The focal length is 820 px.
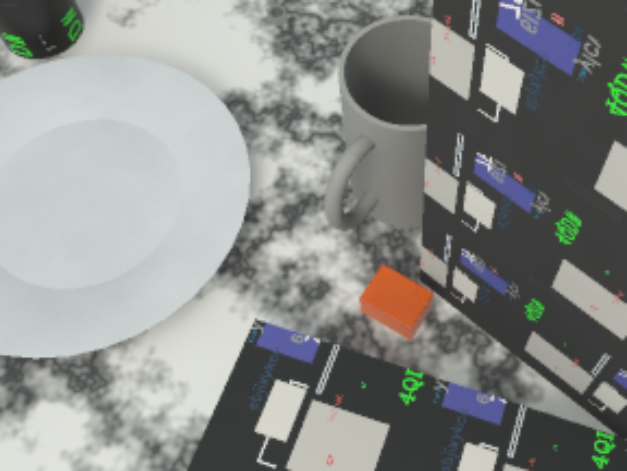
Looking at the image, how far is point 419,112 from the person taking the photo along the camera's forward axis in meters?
0.519

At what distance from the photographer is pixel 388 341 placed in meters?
0.483

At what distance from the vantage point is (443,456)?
43.3 centimetres

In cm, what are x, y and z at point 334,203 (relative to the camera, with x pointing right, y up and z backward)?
(1.1, 1.7, -43.8)

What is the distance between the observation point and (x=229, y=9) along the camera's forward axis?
0.597 metres

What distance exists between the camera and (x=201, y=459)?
1.466 feet

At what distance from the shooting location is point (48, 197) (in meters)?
0.540

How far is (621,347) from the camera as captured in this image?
0.358 meters

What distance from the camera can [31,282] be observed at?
517 mm
